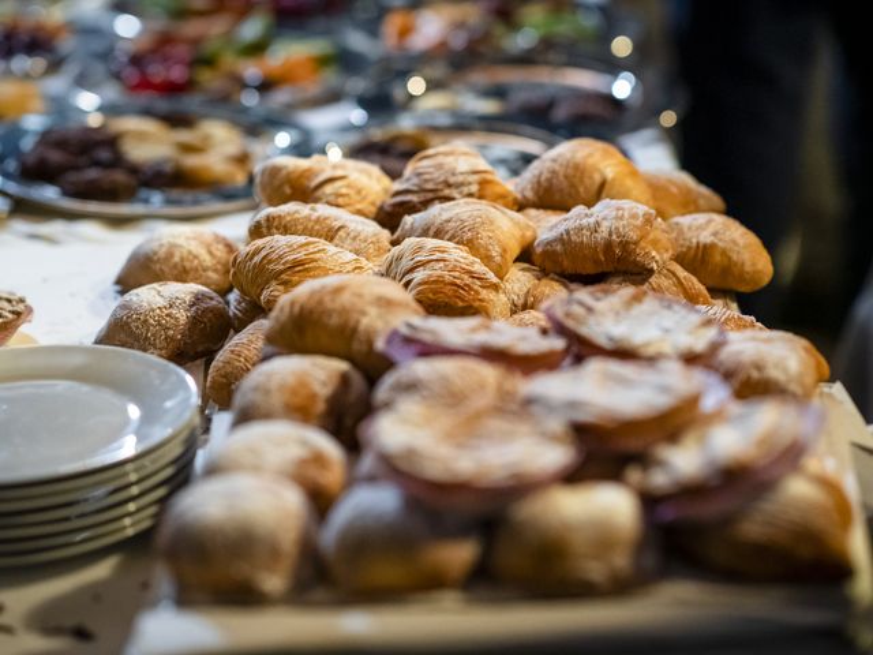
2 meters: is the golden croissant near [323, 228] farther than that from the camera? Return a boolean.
false
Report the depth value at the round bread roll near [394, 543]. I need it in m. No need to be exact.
around 0.73 meters
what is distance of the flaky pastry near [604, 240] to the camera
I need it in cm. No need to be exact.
around 104 centimeters
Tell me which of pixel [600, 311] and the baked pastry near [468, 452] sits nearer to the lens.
the baked pastry near [468, 452]
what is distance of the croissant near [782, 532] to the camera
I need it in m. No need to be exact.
around 0.74 meters
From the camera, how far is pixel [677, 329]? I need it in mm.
around 845 millimeters
